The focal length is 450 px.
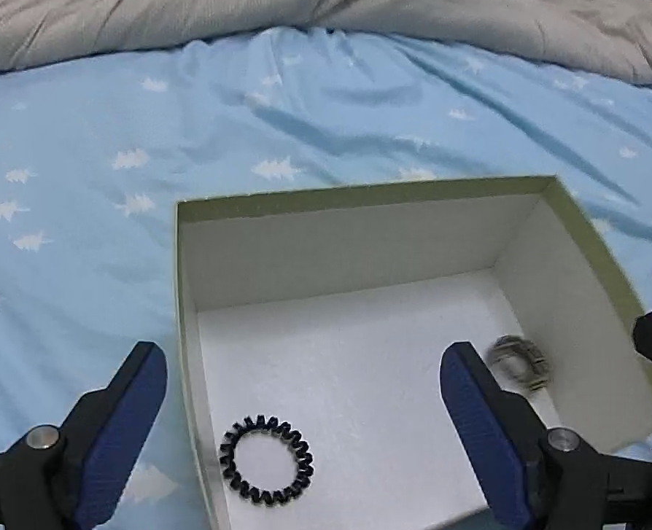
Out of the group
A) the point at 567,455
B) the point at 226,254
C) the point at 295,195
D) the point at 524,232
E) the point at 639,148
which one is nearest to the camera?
the point at 567,455

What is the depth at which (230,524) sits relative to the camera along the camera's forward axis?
21.1cm

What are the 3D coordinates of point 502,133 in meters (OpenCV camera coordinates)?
(0.203, -0.147, 0.469)

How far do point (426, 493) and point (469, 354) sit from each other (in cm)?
17.6

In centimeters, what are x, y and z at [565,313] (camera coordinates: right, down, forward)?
(16.2, 3.5, 27.2)

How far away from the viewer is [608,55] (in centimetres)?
65.3

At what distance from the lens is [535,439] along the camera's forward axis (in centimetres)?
7.8

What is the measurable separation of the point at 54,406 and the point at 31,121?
1.044 feet

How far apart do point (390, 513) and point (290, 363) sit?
113mm

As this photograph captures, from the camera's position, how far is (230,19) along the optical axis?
494mm

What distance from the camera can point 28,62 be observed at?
0.43m

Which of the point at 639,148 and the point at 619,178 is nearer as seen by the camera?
the point at 619,178

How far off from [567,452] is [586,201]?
0.42m

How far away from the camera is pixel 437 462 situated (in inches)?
9.90

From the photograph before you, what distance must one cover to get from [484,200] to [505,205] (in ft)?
0.07

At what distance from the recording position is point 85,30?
433mm

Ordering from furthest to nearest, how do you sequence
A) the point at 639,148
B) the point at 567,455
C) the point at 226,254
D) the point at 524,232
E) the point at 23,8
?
the point at 639,148, the point at 23,8, the point at 524,232, the point at 226,254, the point at 567,455

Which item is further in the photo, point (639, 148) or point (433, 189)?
point (639, 148)

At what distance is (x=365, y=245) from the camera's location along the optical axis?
0.886 ft

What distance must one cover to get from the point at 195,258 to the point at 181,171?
15.5cm

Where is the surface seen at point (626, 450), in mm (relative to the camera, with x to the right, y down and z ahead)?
(226, 143, 261)

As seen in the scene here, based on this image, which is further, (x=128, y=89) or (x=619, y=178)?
(x=619, y=178)

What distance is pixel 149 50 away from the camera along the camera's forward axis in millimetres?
484
